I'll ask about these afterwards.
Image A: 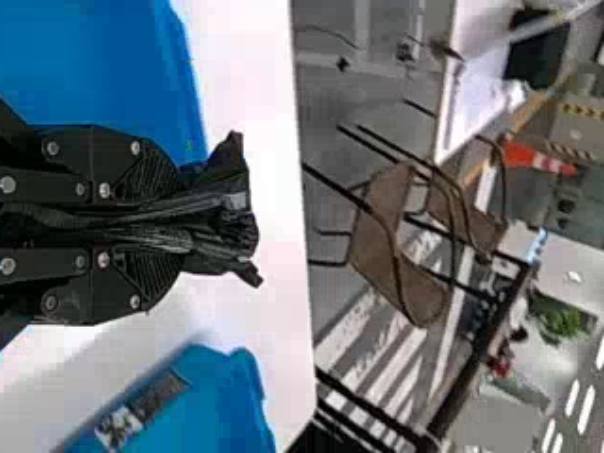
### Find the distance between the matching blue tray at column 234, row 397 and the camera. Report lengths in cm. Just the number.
53.9

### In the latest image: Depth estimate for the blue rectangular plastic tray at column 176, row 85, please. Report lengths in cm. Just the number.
27.5

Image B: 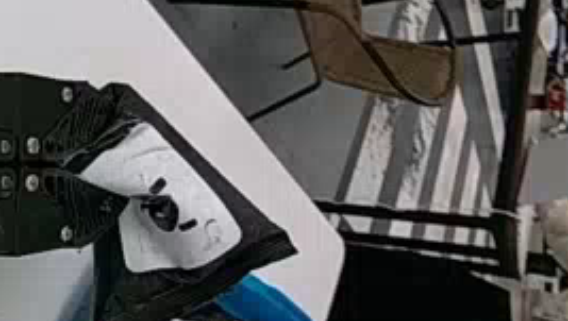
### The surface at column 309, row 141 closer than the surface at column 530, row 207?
no

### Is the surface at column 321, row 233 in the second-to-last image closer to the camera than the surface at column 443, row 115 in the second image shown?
yes

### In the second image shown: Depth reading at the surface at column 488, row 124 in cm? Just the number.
602.0

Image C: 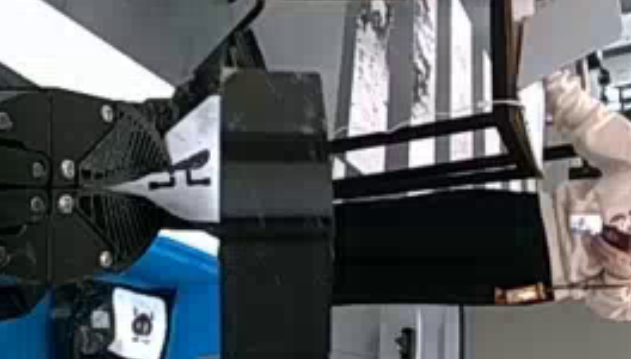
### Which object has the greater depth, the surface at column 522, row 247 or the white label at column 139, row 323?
surface at column 522, row 247

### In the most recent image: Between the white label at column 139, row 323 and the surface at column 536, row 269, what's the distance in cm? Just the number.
135.5

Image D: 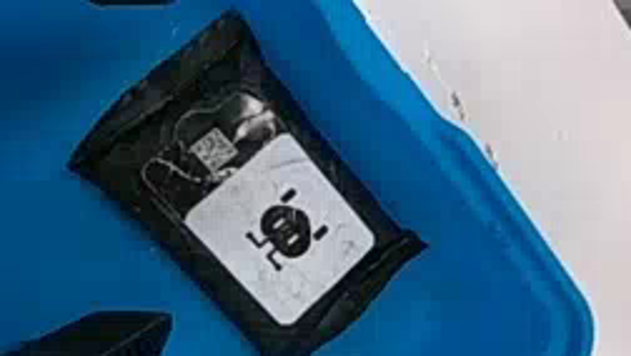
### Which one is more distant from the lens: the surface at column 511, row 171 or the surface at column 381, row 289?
surface at column 511, row 171

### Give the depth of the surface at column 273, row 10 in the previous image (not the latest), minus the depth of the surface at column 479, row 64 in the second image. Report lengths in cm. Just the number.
-344.7

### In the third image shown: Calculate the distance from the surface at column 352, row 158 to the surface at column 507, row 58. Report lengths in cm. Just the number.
130.3

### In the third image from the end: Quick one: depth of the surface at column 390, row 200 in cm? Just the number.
313.9

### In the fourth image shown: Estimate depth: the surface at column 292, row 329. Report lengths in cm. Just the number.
24.4

